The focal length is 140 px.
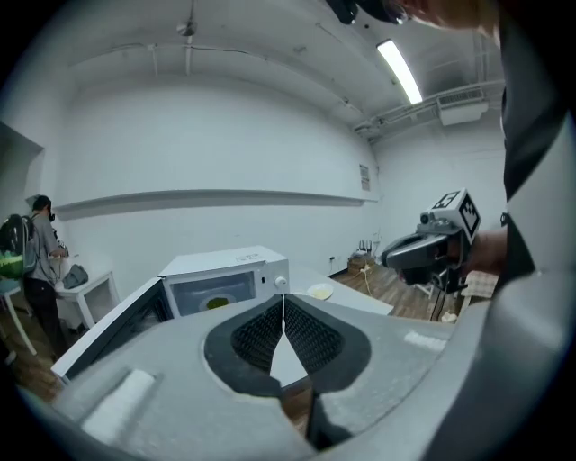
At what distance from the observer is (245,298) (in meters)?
0.559

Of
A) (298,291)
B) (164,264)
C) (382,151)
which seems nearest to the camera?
(298,291)

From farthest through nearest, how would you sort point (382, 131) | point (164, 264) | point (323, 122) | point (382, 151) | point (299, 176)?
point (382, 151) → point (382, 131) → point (323, 122) → point (299, 176) → point (164, 264)

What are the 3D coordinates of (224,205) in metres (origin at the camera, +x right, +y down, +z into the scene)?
(-0.659, -0.258, 1.435)

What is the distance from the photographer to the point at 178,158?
1050mm

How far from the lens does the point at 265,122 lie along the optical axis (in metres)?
1.463

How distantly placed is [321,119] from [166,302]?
285.9cm

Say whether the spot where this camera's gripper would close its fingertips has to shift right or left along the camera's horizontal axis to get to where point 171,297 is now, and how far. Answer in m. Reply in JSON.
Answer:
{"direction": "left", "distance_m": 0.358}

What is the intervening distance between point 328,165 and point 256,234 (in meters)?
1.568

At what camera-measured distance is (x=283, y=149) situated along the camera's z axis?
160.8cm

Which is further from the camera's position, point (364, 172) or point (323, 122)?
point (364, 172)

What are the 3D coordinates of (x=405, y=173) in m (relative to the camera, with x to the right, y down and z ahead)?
(2.741, -1.252, 2.330)

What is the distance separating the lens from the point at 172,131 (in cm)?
97.2

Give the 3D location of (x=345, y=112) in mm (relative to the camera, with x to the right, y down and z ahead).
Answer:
(1172, -2214, 1997)

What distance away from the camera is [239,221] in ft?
5.013

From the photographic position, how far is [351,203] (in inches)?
100.05

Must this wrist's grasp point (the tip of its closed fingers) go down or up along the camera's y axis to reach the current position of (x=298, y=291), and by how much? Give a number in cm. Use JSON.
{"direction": "down", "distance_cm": 28.9}

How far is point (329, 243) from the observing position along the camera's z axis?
7.451 ft

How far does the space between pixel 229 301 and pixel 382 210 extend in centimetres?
365.6

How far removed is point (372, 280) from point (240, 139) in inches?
115.04

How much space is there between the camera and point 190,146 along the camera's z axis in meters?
1.090

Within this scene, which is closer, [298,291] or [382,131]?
[298,291]

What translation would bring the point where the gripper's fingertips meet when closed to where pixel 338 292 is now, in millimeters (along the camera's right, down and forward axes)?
(281, 280, 537)

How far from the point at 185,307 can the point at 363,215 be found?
3.234 m

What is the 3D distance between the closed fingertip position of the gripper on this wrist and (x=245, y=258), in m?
0.415

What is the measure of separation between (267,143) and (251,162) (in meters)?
0.348

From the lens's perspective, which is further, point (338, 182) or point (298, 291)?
point (338, 182)
